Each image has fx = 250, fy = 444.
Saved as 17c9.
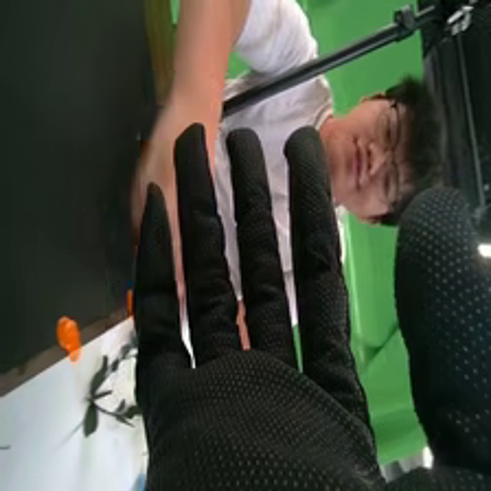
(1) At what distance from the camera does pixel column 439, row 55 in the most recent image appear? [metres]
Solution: 2.54 metres
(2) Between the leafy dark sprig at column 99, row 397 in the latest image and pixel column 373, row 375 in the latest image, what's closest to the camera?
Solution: the leafy dark sprig at column 99, row 397 in the latest image
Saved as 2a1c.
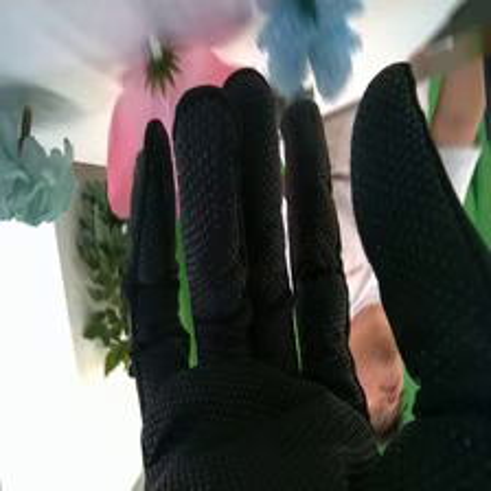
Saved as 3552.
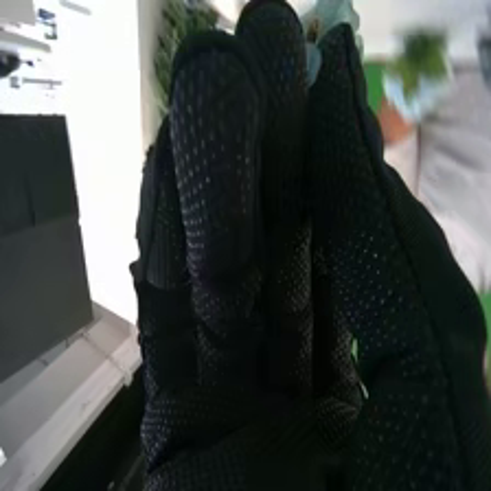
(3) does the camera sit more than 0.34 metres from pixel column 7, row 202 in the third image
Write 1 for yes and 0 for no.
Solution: 1
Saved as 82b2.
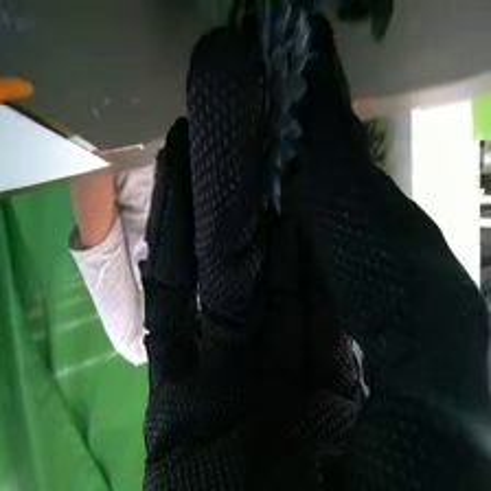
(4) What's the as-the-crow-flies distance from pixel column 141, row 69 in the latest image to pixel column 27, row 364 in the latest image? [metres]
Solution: 1.36 metres
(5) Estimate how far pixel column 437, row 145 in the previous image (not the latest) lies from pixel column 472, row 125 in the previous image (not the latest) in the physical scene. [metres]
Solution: 0.06 metres
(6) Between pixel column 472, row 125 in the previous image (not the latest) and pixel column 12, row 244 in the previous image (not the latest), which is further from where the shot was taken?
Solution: pixel column 12, row 244 in the previous image (not the latest)
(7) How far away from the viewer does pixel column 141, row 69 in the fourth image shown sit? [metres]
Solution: 0.10 metres
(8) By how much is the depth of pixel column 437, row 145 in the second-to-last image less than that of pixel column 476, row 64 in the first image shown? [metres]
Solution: 1.66 metres
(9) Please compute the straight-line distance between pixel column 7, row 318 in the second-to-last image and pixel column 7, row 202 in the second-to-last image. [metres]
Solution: 0.17 metres
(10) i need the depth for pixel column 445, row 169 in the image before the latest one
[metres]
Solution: 0.58 metres
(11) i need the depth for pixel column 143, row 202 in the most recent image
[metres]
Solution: 0.62 metres
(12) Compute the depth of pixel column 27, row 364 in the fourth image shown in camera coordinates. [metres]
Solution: 1.06 metres
